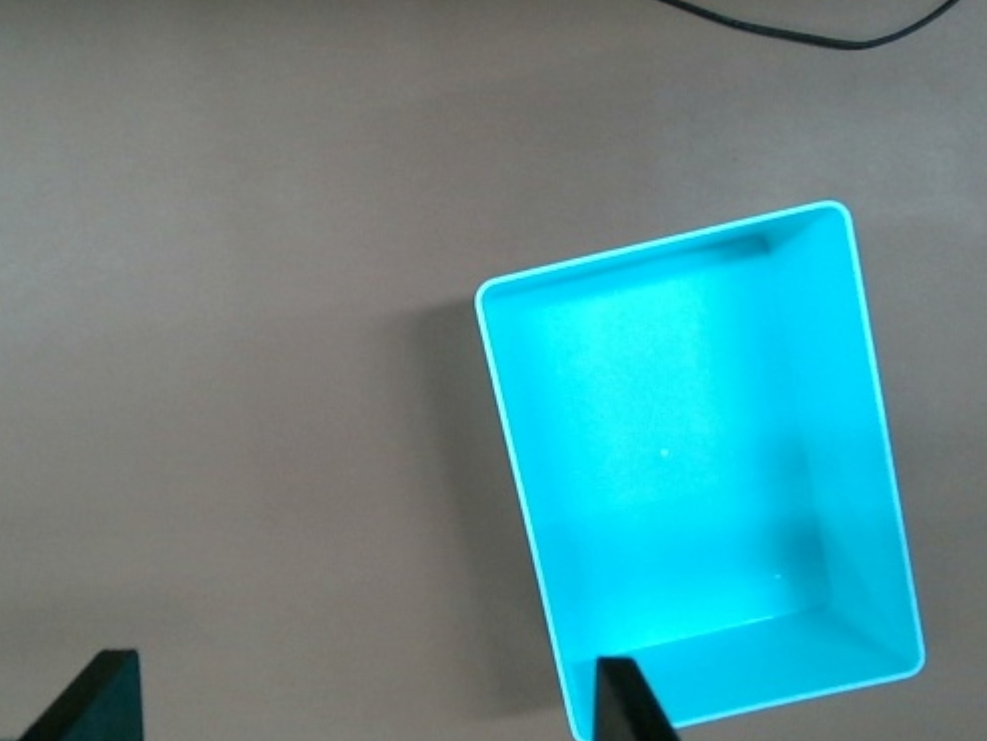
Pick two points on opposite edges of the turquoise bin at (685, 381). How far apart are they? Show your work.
True size ≈ 25.2 cm
Edge pixels: (525, 514), (885, 435)
Size in pixels = sqrt((885 - 525)^2 + (514 - 435)^2) = 369 px
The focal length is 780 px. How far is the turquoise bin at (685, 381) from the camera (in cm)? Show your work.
Depth = focal length * true size / size in pixels = 780 * 25.2 / 369 = 53.3 cm
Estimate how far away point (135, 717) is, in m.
0.146
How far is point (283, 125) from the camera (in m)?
0.571
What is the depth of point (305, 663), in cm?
61.4
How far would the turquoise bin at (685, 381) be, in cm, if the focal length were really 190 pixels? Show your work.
Depth = focal length * true size / size in pixels = 190 * 25.2 / 369 = 13.0 cm
